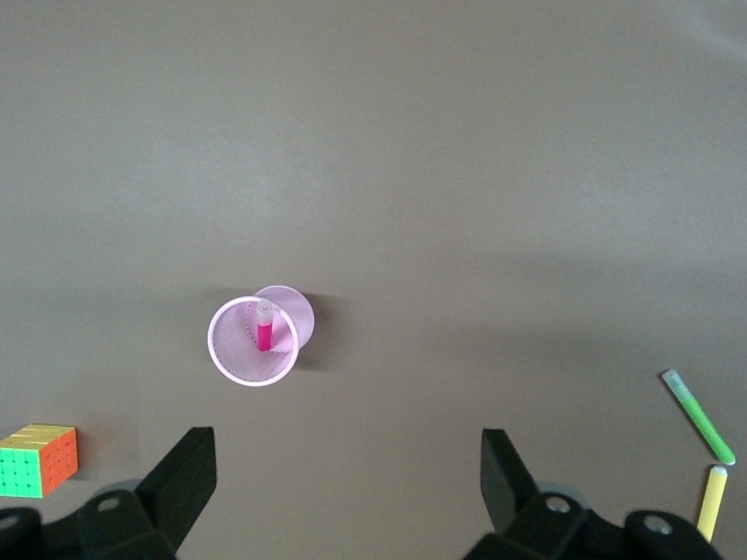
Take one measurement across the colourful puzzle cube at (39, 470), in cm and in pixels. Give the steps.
Physical size ≈ 8.7 cm
Opposite edges: (39, 425), (39, 497)
Size in the image = 497 - 425 = 72 px
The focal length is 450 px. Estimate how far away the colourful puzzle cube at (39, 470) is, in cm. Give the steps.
Depth = focal length · physical size / size in the image = 450 · 8.7 / 72 = 54.4 cm
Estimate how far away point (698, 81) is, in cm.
46.7
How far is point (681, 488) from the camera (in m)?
0.54
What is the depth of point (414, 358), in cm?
53.0
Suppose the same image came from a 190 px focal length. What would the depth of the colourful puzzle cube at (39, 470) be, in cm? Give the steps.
Depth = focal length · physical size / size in the image = 190 · 8.7 / 72 = 23.0 cm
